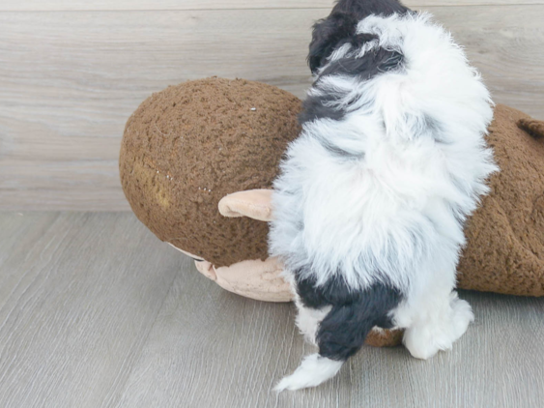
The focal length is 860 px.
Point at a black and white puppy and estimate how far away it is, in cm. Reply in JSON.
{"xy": [379, 183], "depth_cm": 59.0}
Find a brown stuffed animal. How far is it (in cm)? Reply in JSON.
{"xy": [511, 223], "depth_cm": 69.6}
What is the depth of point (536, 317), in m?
0.718
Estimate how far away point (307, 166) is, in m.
0.607
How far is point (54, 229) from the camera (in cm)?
87.9
